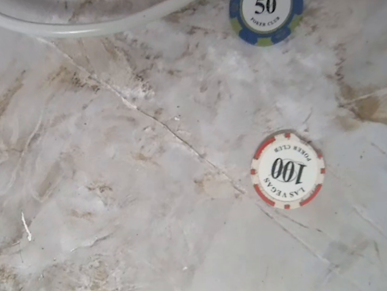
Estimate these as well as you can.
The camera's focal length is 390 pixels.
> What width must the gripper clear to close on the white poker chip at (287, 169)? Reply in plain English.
The real width of the white poker chip at (287, 169) is roughly 4.1 cm.
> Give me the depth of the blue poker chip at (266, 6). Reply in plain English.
From the look of it, the blue poker chip at (266, 6) is 21.5 cm from the camera.
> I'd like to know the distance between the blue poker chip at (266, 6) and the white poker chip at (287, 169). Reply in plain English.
Straight-line distance, the blue poker chip at (266, 6) to the white poker chip at (287, 169): 8.5 cm.
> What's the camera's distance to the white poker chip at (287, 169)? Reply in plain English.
Looking through the camera, the white poker chip at (287, 169) is about 21.8 cm away.
